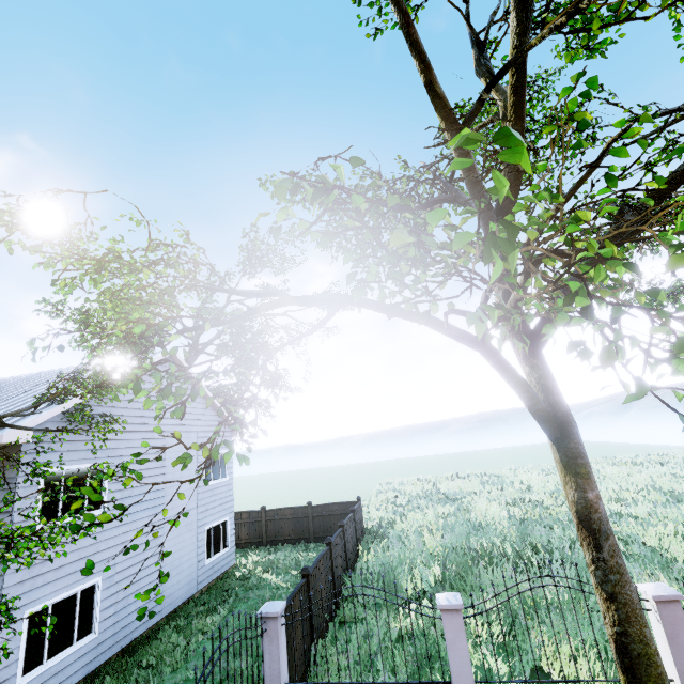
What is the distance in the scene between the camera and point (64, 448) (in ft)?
29.7

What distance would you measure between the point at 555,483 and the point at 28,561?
31.9 m

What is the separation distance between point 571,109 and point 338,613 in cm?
1292

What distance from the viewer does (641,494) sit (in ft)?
64.1

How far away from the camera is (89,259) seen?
604 cm

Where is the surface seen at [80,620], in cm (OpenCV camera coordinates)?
(-671, 715, 878)

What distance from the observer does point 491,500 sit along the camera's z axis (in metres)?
22.5

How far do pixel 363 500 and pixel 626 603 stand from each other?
2610 cm

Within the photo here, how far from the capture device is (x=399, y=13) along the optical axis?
5.22m

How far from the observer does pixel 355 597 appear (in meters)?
11.5

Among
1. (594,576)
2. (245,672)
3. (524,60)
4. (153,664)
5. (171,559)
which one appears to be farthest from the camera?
(171,559)

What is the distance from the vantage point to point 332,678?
773 centimetres

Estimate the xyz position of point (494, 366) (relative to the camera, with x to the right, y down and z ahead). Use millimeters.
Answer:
(2661, 420, 5977)

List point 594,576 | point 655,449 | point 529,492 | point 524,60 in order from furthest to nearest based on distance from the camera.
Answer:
point 655,449 → point 529,492 → point 524,60 → point 594,576

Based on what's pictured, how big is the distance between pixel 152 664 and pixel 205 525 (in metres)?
5.51

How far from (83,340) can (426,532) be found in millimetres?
30626

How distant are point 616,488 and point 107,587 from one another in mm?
26823

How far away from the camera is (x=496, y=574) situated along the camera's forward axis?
11211 millimetres

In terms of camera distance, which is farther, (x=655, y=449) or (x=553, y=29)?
(x=655, y=449)

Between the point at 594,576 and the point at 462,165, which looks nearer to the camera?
the point at 462,165

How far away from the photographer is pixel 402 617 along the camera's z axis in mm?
9484

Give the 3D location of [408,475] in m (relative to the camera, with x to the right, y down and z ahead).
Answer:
(8.81, 17.56, 45.12)
